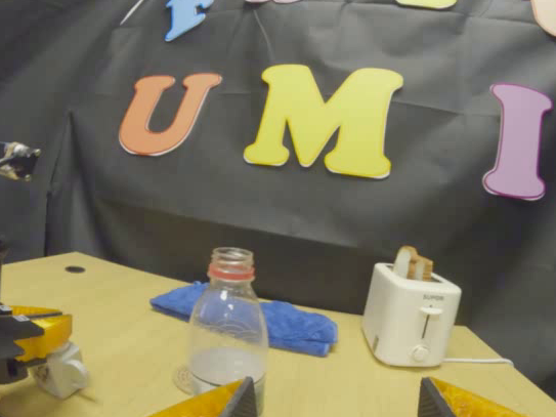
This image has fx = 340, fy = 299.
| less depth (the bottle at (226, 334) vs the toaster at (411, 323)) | The bottle |
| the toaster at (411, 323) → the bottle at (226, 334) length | 14.1 inches |
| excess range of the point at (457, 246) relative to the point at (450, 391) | 20.5 inches |
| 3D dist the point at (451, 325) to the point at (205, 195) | 26.5 inches |
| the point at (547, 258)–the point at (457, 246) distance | 8.5 inches |
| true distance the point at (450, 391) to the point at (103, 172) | 45.6 inches |
